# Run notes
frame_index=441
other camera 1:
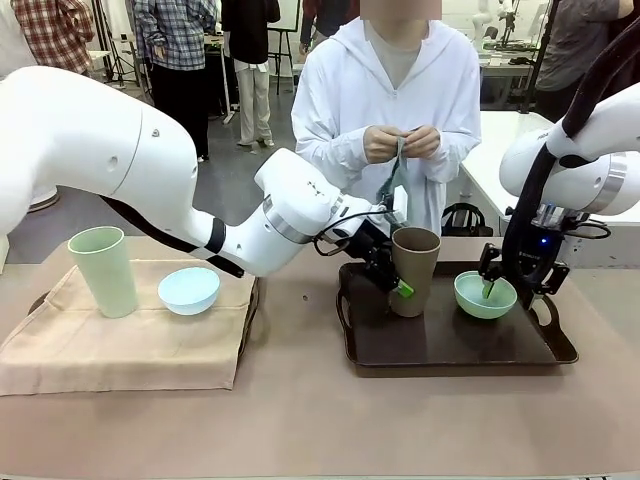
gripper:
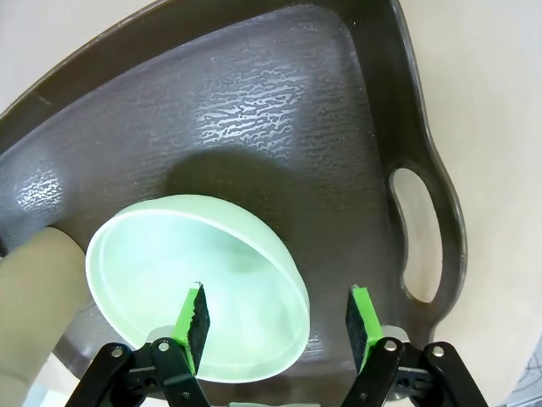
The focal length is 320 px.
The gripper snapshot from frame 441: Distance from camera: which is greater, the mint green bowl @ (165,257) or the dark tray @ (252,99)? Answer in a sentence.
My answer is the mint green bowl.
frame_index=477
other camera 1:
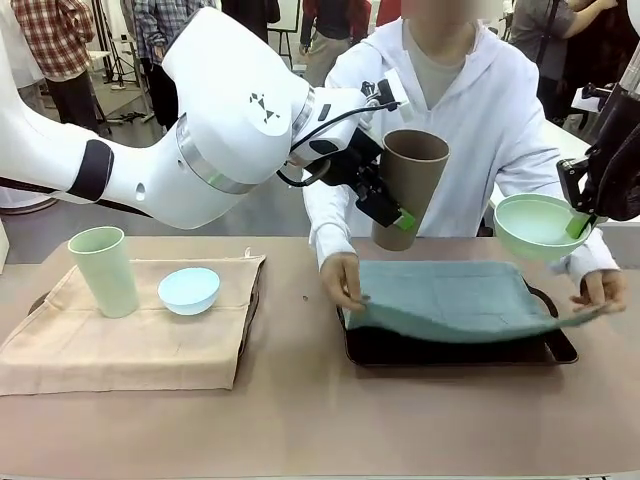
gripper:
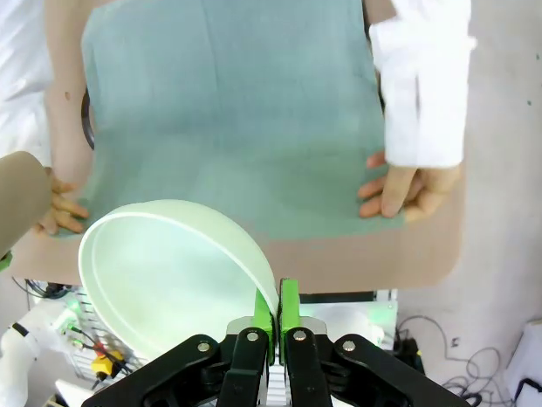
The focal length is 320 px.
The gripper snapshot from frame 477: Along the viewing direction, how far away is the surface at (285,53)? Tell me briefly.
Close to 0.364 meters.
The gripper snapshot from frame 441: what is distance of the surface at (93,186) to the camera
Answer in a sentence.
The camera is 0.193 meters from the surface at (93,186).
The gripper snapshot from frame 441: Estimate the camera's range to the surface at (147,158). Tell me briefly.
0.173 meters.
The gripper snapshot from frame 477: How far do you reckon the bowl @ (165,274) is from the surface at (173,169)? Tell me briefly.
About 0.292 meters apart.
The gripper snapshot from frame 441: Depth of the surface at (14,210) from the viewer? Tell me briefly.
About 0.236 meters.
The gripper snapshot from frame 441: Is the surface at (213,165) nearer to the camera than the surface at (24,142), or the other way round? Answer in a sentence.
Pretty sure it's the surface at (213,165).
